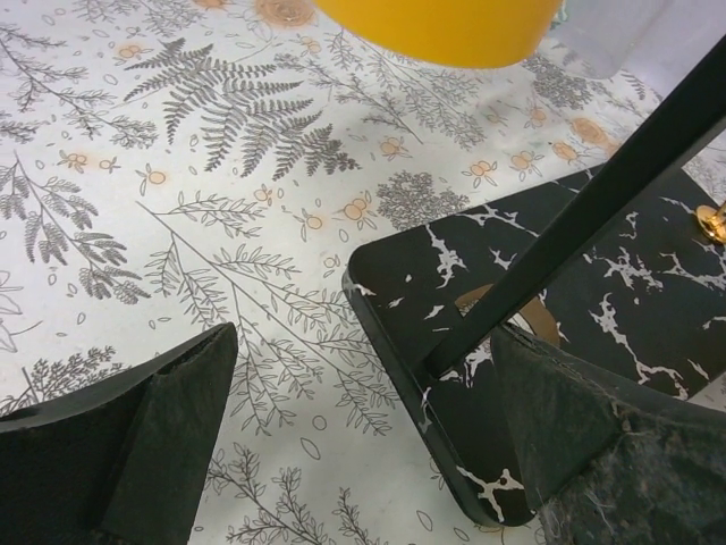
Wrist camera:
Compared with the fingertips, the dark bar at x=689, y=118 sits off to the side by 0.061 m right.
